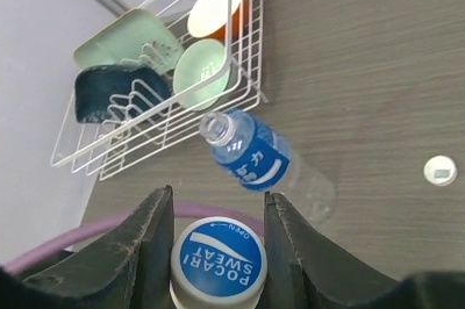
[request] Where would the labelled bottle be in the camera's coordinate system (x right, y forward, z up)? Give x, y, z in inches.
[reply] (1.1, 17.2, -0.3)
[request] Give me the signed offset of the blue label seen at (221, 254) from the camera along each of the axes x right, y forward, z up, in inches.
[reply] (-0.1, 5.1, -1.2)
